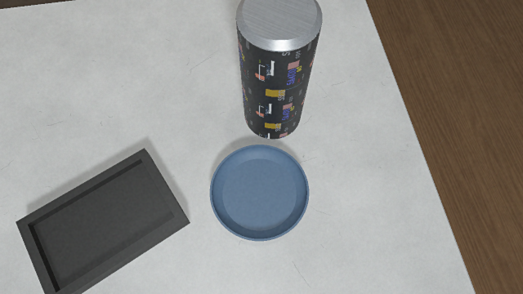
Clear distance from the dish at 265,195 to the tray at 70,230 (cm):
2.1 centimeters
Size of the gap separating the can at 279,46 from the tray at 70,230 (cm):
8.9 centimeters
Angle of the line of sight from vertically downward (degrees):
23 deg
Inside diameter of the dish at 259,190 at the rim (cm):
8.0 centimeters
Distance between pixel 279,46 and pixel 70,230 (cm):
22.3 centimeters
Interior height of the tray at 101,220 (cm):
0.8 centimeters
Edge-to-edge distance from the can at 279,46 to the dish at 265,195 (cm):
1.0 centimeters
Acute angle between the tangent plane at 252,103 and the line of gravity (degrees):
0 deg
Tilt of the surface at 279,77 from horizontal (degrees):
90 deg
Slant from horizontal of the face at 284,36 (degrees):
2 deg
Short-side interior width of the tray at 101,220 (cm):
6.1 centimeters
